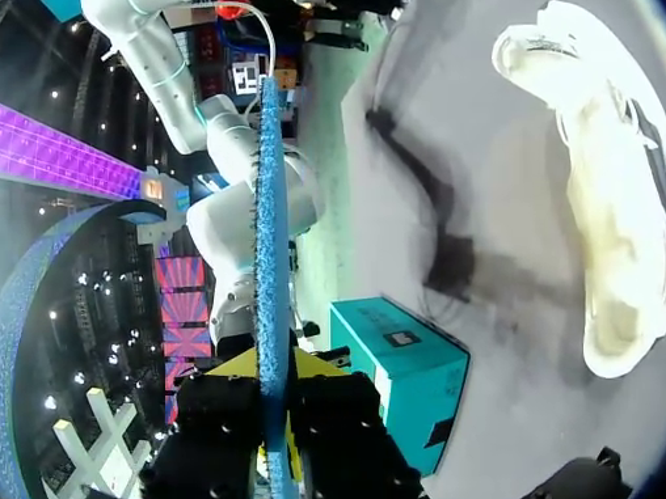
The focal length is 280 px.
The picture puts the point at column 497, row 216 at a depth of 32 cm.
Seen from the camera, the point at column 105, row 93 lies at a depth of 356 cm.
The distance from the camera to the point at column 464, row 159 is 36 cm.
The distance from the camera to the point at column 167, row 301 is 554 cm.
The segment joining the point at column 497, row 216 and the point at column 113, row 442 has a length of 622 cm.
